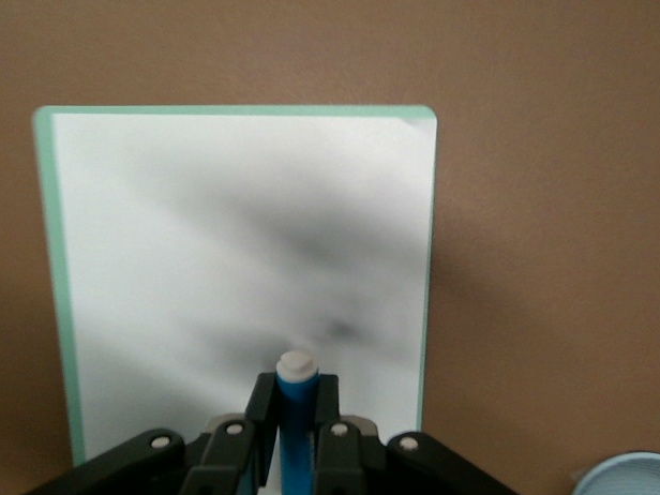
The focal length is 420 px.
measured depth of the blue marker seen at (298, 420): 15.6 cm
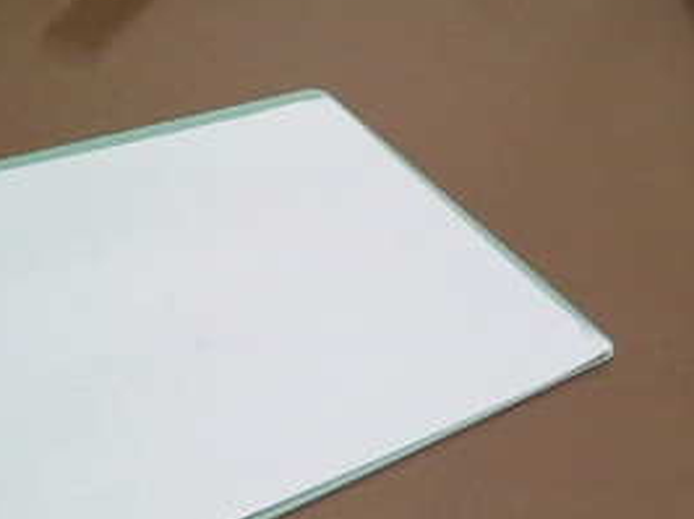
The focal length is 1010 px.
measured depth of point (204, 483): 32.6 cm
